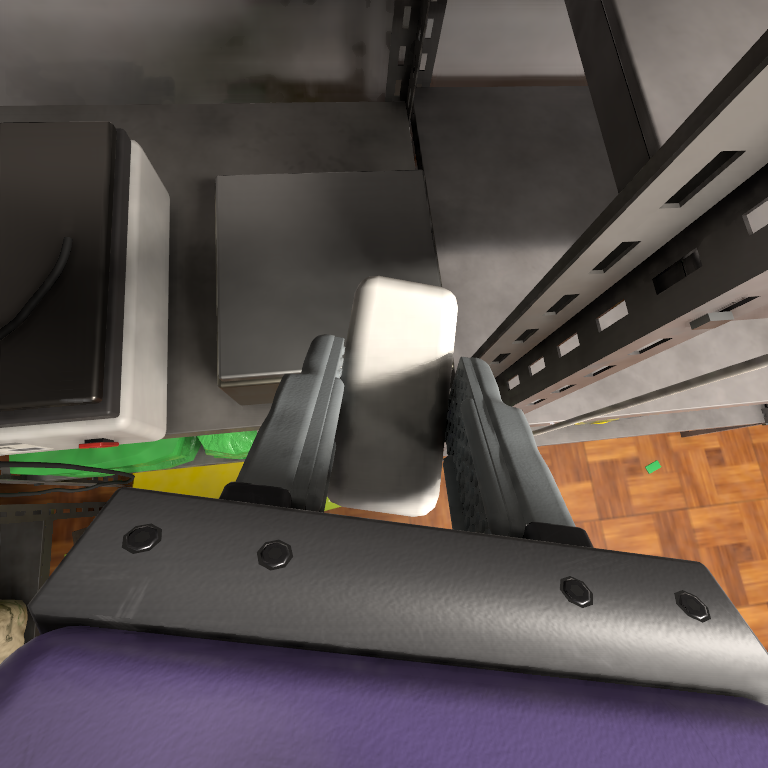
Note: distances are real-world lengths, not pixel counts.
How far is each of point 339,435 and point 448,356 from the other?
48 millimetres

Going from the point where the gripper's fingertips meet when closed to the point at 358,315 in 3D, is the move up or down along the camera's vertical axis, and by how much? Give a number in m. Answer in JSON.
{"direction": "up", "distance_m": 0.023}

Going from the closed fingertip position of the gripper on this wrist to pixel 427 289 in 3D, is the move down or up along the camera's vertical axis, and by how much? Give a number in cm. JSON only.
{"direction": "up", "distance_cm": 3.4}

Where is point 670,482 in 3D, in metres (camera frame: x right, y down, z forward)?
(0.905, 0.311, 1.349)

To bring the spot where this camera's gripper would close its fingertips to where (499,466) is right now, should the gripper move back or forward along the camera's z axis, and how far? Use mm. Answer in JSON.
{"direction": "back", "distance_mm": 54}

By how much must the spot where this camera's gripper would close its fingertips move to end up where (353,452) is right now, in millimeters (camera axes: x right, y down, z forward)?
(-14, 23, -15)

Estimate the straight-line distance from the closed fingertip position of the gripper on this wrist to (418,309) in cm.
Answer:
2.7

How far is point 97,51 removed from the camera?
26.38 inches

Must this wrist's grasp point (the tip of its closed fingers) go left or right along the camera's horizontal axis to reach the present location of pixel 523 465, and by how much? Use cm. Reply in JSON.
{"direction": "right", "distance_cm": 2.8}

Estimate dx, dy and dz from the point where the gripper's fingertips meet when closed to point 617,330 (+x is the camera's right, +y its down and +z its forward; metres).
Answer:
(0.128, -0.029, 0.088)

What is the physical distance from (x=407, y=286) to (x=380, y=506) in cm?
7.8

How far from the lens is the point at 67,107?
24.46 inches

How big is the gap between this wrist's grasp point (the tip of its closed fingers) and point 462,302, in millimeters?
492

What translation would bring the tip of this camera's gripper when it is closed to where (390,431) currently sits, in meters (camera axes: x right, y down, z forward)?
(-0.002, 0.017, -0.012)

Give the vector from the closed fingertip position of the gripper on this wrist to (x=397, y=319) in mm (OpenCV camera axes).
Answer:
(1, -22, -2)

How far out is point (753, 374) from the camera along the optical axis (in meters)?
0.63

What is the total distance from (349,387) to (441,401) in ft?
0.10

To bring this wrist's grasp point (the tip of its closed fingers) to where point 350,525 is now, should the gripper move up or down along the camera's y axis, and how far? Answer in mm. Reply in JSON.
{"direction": "down", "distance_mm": 23}

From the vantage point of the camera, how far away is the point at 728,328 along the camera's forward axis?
2.119ft

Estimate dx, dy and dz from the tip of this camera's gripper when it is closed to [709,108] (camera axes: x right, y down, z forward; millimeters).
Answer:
(117, -102, 6)
